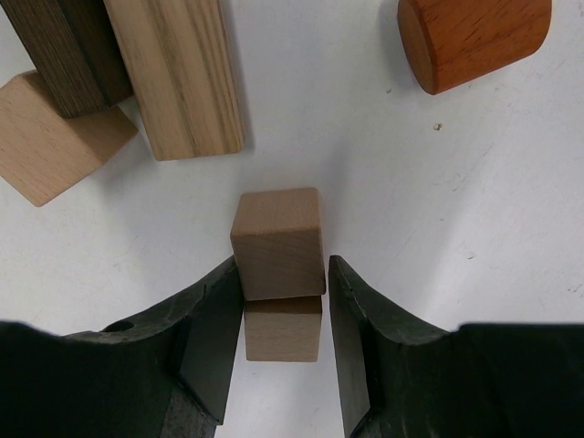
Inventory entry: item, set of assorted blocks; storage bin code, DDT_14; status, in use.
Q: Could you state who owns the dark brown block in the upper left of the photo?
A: The photo cannot reveal its owner.
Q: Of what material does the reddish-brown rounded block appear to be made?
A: It appears to be made of wood.
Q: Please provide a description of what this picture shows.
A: The picture shows a black two-fingered gripper positioned around tan blocks on a white surface, with several other blocks of differing shapes and shades lying nearby.
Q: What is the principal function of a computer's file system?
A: A file system organises how data is stored on and retrieved from a storage device.
Q: How far away does the loose tan cube at pixel [55, 137] sit from the point where this was shot? In cm, please.
A: approximately 10.0cm
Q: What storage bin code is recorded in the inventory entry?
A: The recorded storage bin code is DDT_14.
